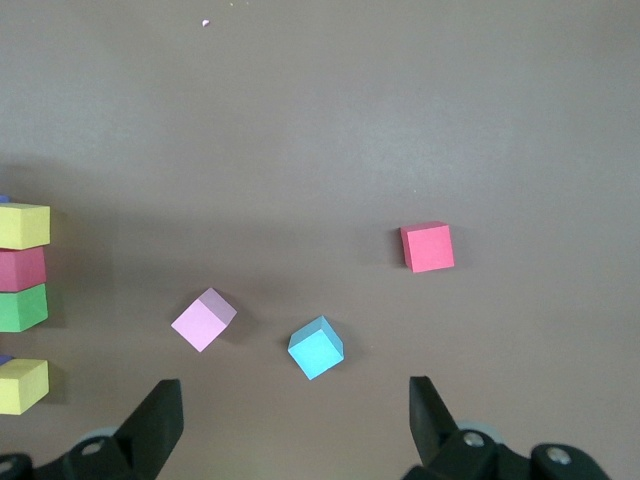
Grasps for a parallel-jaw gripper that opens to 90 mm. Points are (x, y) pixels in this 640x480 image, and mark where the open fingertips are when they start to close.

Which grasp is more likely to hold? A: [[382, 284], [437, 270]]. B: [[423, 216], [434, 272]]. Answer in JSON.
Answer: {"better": "B", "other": "slips"}

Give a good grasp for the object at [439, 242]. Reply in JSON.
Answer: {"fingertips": [[398, 250], [452, 240]]}

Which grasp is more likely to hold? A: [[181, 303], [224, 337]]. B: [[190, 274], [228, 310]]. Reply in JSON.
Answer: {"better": "A", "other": "finger_hits_object"}

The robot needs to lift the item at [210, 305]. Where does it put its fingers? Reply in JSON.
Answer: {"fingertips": [[186, 300], [224, 335]]}

